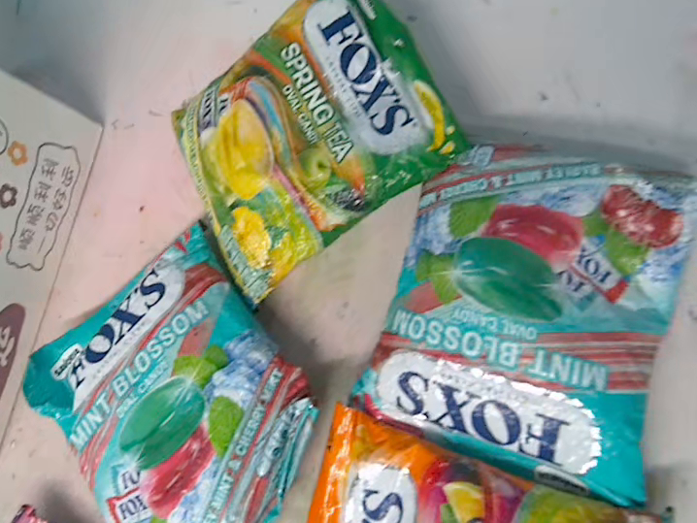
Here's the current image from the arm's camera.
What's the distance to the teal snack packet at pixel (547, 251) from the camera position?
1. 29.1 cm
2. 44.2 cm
1. 29.1 cm
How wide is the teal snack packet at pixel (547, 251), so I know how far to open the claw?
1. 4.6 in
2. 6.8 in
1. 4.6 in
